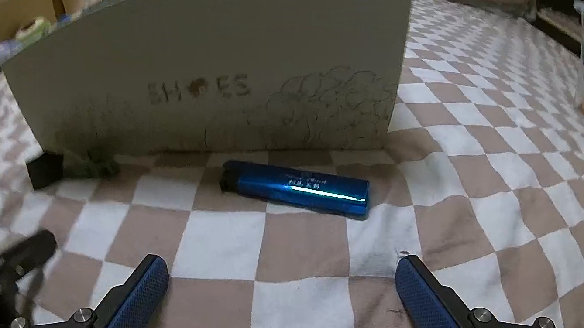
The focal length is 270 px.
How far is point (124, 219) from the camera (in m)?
0.129
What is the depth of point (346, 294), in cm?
9.8
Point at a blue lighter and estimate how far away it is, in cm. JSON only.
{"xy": [320, 192], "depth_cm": 13.1}
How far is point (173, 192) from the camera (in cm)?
14.4
